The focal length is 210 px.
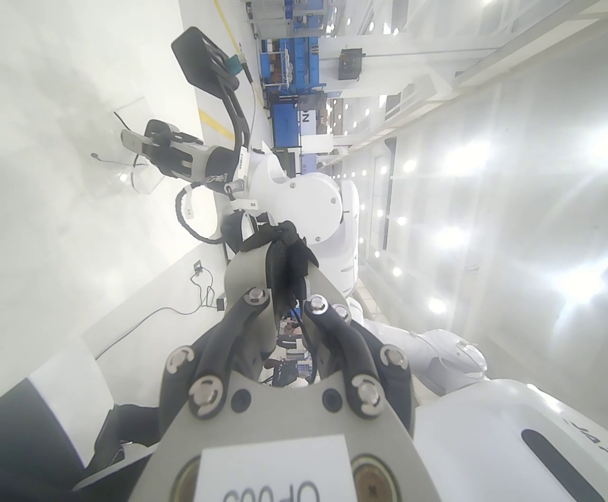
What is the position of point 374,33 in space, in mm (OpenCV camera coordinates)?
(1721, -4545, 4460)

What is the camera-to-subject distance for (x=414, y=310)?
17.543ft

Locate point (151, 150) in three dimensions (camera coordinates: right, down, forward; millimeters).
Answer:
(-166, -117, 251)

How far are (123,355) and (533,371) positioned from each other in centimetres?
551.3

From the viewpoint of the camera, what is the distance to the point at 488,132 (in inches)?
150.29

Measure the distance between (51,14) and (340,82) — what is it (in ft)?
18.761

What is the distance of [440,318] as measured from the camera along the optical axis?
15.621 feet

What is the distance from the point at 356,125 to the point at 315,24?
264.5 centimetres

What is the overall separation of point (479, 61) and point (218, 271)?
5774 millimetres

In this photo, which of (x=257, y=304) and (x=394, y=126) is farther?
(x=394, y=126)

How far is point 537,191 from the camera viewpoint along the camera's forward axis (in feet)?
10.859

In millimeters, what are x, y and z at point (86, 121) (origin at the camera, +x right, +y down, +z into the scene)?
(-238, -148, 245)

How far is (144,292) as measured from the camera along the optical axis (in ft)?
4.078

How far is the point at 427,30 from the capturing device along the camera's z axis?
13.312 feet

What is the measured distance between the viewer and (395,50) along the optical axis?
4.197m

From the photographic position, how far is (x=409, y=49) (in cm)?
416.3

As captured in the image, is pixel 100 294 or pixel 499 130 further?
pixel 499 130

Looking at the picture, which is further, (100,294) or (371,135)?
(371,135)

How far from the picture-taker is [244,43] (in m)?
3.343

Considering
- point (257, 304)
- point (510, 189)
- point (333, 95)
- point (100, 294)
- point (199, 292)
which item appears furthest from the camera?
point (333, 95)

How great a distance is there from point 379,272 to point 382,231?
4.058 feet

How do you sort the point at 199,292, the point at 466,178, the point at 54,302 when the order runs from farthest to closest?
1. the point at 466,178
2. the point at 199,292
3. the point at 54,302

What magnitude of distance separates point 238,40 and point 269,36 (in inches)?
60.74
